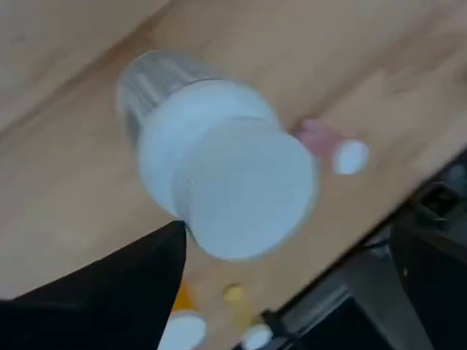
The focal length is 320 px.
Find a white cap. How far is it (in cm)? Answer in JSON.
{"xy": [351, 158], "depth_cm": 23.1}
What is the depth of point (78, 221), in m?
0.222
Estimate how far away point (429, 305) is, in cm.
8.6
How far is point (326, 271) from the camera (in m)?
0.409
